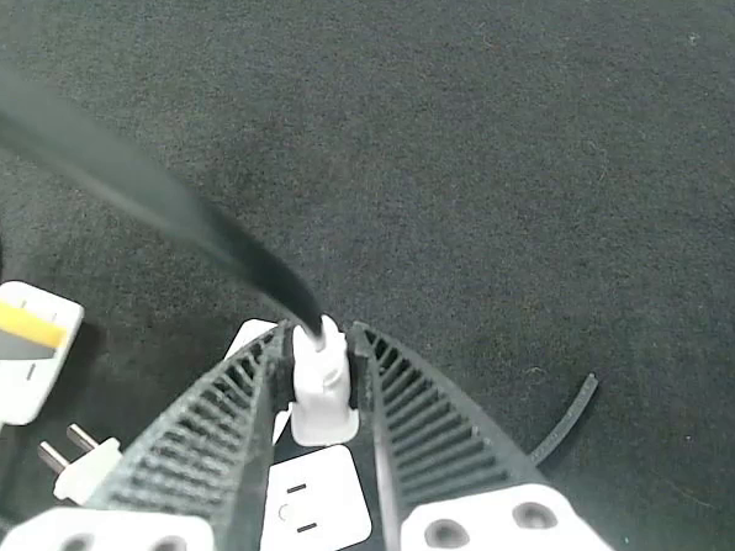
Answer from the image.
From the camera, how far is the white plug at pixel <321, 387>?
11.9 cm

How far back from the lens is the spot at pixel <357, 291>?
22.8 cm

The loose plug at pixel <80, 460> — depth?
19.2 cm

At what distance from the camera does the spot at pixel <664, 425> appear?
19.9 cm

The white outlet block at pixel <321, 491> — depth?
18.9 cm

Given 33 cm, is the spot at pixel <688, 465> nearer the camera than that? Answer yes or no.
yes

